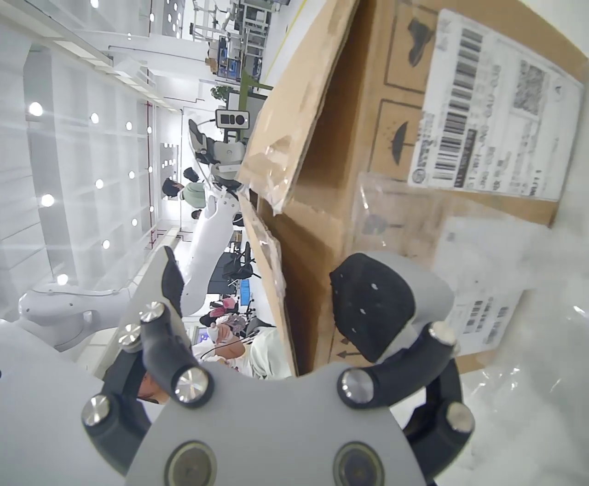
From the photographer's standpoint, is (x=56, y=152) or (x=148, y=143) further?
(x=148, y=143)

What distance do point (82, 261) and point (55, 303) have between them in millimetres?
5603

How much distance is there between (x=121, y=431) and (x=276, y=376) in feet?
3.01

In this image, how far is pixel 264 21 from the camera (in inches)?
166.08

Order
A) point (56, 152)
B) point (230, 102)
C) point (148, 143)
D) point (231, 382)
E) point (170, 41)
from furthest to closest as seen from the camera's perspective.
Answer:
point (148, 143), point (170, 41), point (56, 152), point (230, 102), point (231, 382)

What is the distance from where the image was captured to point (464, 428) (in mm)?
54

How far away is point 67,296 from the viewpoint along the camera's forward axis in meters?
0.43

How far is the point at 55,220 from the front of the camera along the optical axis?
3769mm

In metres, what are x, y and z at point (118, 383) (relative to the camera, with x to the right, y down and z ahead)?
(-0.053, 0.047, 0.064)

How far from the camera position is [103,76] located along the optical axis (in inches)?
179.76

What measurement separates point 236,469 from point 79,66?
659.3 cm

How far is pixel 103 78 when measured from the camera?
4.59 m

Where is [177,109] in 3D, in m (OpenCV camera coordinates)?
(-3.129, -3.565, 6.058)

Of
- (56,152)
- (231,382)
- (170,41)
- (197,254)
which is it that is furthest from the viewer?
(170,41)

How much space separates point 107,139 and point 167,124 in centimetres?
176.8

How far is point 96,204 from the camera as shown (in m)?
4.74

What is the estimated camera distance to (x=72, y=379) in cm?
29.8

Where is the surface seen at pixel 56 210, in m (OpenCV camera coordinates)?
(-4.267, -0.450, 3.775)

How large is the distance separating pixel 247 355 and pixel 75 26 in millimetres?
6193

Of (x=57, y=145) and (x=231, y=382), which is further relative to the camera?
(x=57, y=145)

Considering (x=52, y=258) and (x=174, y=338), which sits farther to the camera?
(x=52, y=258)

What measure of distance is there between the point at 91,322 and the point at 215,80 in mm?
6476

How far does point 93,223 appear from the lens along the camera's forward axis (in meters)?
4.70
